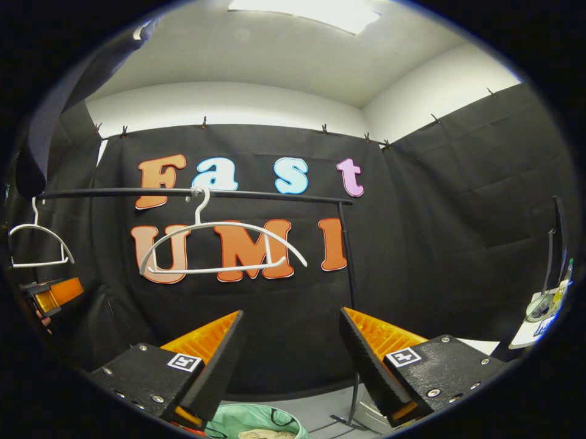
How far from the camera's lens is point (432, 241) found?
1083 millimetres

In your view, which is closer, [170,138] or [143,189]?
[143,189]

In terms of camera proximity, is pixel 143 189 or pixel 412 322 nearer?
pixel 143 189

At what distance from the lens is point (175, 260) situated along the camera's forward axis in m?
0.801

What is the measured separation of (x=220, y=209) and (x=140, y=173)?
21.89 inches

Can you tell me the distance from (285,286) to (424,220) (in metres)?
1.072

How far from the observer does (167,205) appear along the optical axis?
33.54 inches

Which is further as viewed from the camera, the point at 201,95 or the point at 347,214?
the point at 201,95

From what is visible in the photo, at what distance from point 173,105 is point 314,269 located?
220.0cm

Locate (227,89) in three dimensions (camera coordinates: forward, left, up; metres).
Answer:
(1.720, 0.758, 1.753)

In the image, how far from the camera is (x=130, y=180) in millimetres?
789

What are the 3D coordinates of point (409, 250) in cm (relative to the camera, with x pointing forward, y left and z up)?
(123.8, -86.6, -25.7)

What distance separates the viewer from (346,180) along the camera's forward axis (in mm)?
1214

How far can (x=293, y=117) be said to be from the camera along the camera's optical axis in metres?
2.003

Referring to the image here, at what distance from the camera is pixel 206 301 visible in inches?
31.45

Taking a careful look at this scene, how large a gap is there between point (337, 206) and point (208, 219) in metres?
0.637

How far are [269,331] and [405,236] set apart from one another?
3.893 ft

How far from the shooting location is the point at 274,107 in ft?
6.335

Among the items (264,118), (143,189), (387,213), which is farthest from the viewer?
(264,118)

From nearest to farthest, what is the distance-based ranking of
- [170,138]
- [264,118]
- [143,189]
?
1. [143,189]
2. [170,138]
3. [264,118]

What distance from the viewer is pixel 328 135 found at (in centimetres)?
132.8

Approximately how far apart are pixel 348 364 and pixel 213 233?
4.189 feet

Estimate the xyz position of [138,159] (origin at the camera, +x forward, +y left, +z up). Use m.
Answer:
(0.830, 0.906, 0.414)
